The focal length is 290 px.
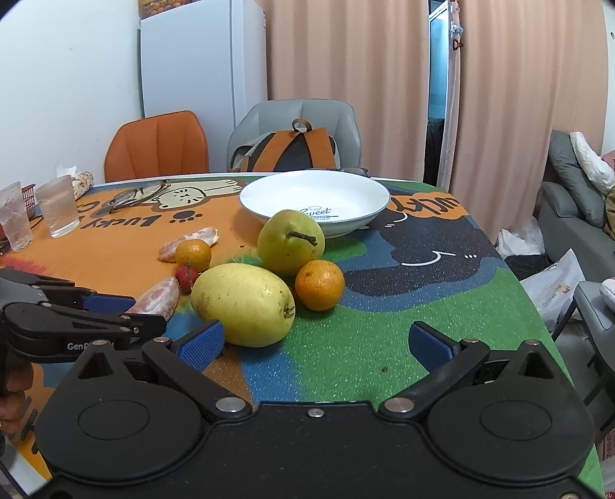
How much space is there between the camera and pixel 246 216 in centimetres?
41.2

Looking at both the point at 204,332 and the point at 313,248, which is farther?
the point at 313,248

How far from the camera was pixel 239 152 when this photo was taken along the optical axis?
90.2cm

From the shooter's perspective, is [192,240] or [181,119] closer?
[192,240]

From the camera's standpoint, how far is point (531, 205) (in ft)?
5.148

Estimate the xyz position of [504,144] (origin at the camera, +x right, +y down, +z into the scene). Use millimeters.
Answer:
(1164, -667, 1390)

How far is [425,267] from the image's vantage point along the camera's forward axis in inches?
11.71

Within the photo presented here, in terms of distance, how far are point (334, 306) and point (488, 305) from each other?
0.499ft

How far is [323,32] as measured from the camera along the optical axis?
1226 millimetres

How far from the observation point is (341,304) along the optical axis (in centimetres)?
25.0

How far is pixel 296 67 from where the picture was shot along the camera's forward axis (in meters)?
1.351

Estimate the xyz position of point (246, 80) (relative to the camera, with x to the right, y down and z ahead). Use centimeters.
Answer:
(-29.6, -74.5, 104.6)

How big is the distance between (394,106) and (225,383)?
1599 mm

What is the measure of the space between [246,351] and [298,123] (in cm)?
78.9

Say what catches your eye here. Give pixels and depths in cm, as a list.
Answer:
- grey chair (282,113): 93.8 cm
- white fridge (200,61): 96.3 cm
- orange chair (158,146): 105.0 cm

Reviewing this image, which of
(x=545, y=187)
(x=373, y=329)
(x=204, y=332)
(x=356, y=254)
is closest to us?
(x=204, y=332)

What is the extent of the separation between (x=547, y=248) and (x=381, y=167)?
120.8 centimetres

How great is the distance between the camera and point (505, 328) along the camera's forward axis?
8.34 inches
